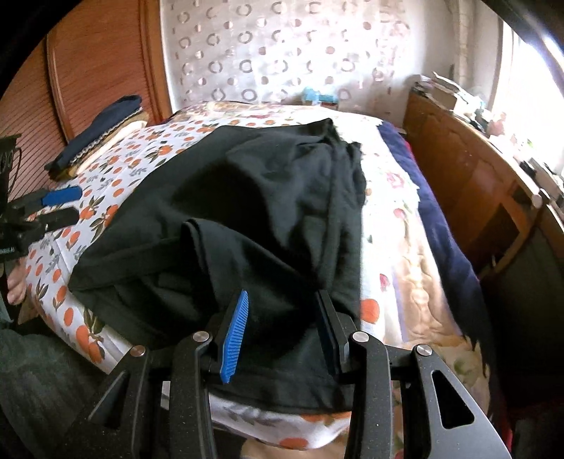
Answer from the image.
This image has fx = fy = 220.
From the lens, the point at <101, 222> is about 26.8 cm away.
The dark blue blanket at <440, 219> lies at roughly 58.2 cm from the camera.
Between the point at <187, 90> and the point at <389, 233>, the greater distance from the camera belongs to the point at <187, 90>.
